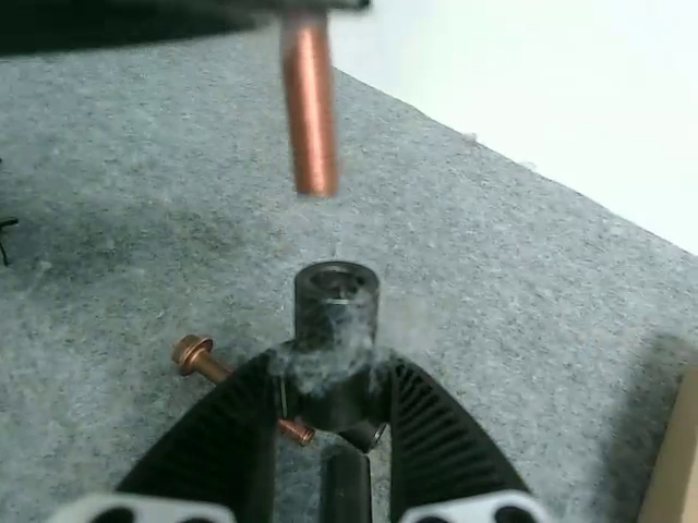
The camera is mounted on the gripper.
straight-line distance the dark sleeve at pixel (336,296) to the spot at pixel (448,153):
14.8 in
spatial distance the spot at pixel (593,39) to the spot at pixel (436,73):
5.8 in
dist the spot at pixel (23,476) to the spot at pixel (413,158):
13.8 in
the spot at pixel (252,479) camera range:
3.3 in
range to the dark sleeve at pixel (336,296):
4.3 in
